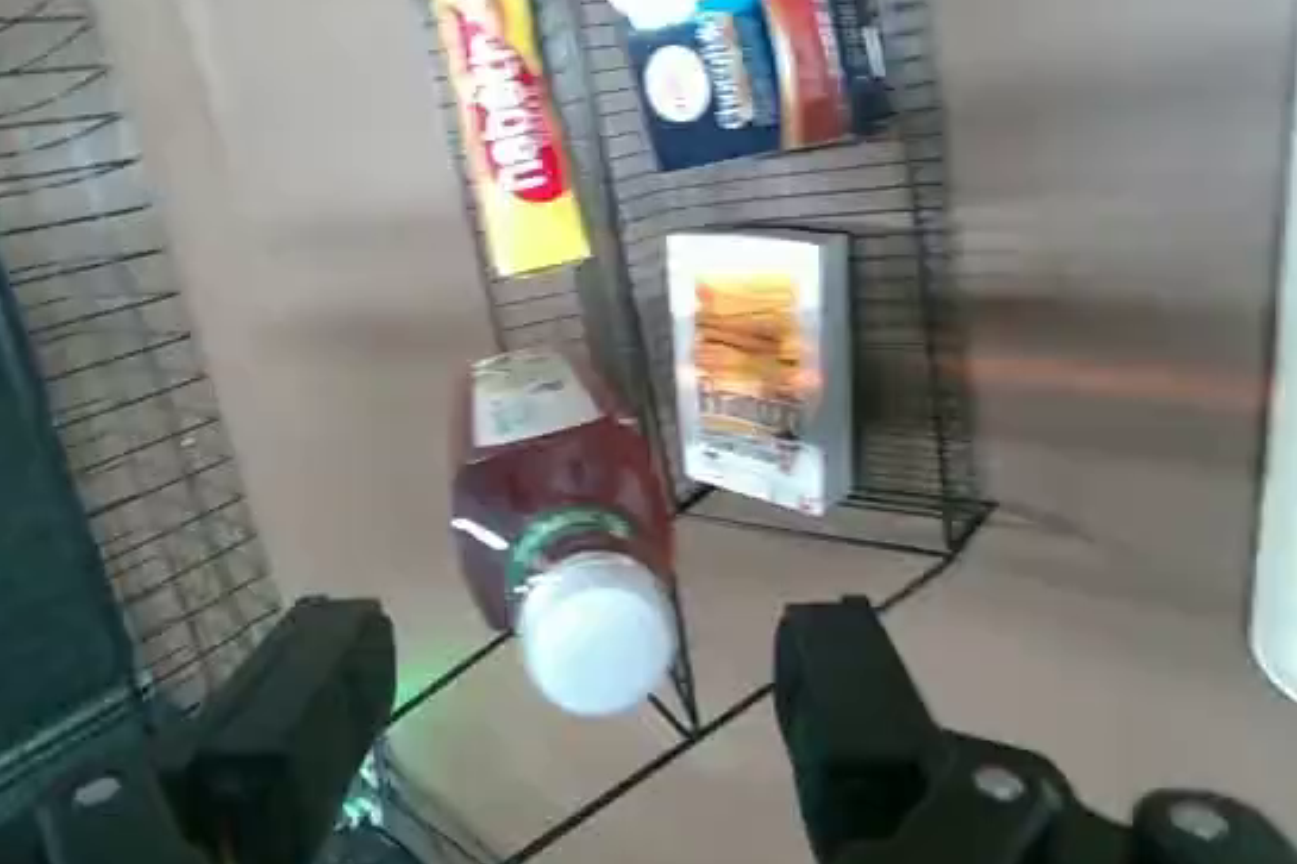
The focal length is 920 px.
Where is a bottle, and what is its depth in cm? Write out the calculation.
Location: (560, 505)
Endpoints: (455, 535), (672, 530)
Size in pixels = √((672 - 455)² + (535 - 530)²) = 217 px
Real size ≈ 7.4 cm
Depth = focal length · real size / size in pixels = 920 · 7.4 / 217 = 31.4 cm
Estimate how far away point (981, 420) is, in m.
0.500
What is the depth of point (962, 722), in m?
0.562
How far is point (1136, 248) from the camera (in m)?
0.428
